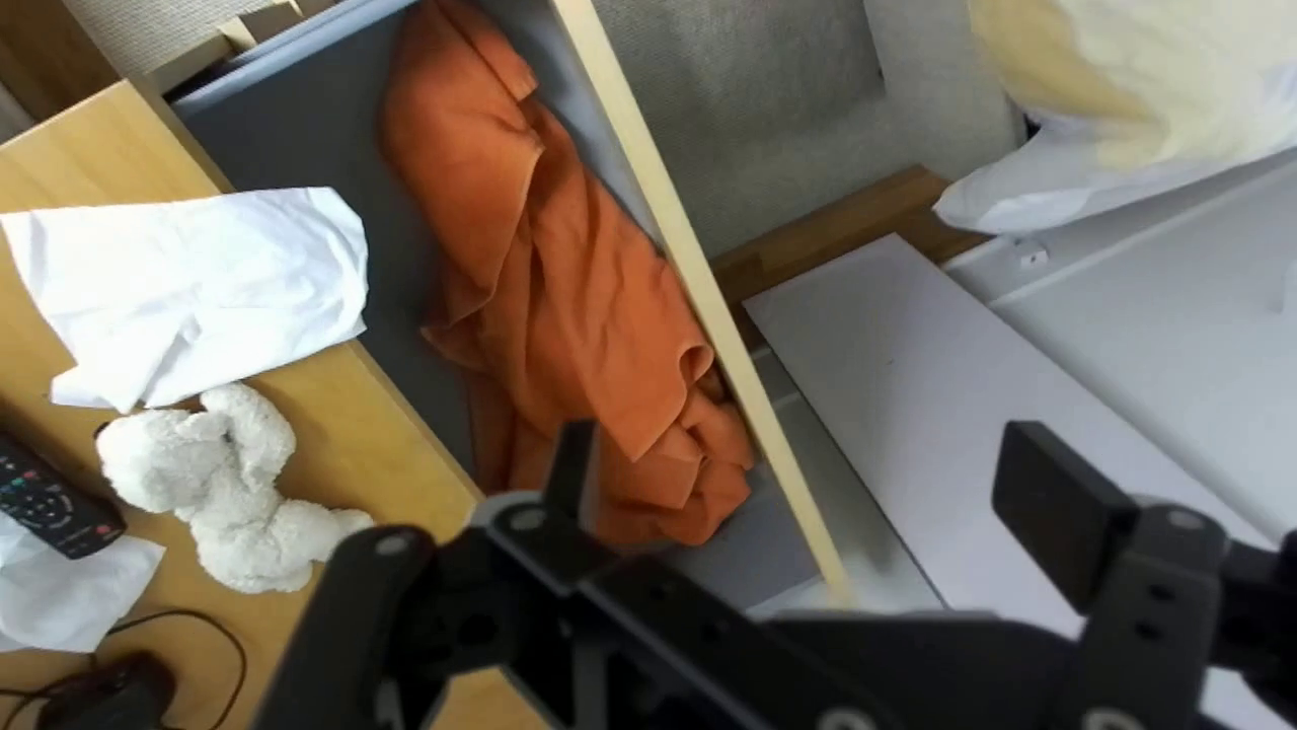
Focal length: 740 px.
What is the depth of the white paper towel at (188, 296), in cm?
50.1
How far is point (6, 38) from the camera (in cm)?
108.2
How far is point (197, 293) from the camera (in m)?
0.51
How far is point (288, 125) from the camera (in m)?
0.62
